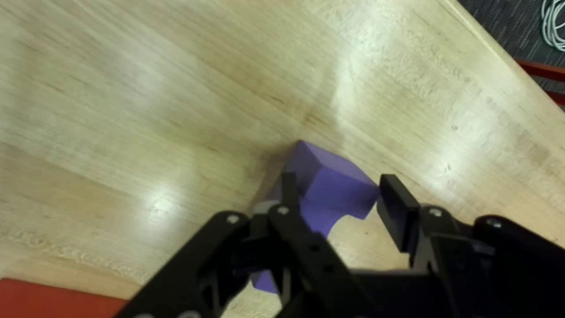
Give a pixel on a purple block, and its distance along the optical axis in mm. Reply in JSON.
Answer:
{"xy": [340, 190], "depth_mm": 159}

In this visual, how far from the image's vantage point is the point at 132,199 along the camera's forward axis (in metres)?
0.177

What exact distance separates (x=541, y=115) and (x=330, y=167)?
0.162m

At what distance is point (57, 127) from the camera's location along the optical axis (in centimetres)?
15.6

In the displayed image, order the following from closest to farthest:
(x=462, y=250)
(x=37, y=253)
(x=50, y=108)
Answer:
(x=462, y=250)
(x=50, y=108)
(x=37, y=253)

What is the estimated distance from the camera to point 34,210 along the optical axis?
168 millimetres

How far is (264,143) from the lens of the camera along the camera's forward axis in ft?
0.592

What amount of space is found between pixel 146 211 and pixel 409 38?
0.567 ft

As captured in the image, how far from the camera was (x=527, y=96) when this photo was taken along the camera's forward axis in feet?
0.675

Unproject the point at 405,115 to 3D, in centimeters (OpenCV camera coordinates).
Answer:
(7.3, -2.6, 19.3)

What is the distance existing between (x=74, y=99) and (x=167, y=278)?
11.1 cm

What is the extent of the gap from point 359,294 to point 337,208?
0.089 m

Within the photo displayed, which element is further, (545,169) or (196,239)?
(545,169)

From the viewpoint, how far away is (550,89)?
4.694 feet

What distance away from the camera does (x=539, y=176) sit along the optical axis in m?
0.234

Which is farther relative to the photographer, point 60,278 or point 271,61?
point 60,278

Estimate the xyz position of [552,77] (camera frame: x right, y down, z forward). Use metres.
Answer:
(0.884, -0.266, 1.062)

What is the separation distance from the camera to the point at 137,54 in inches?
5.96
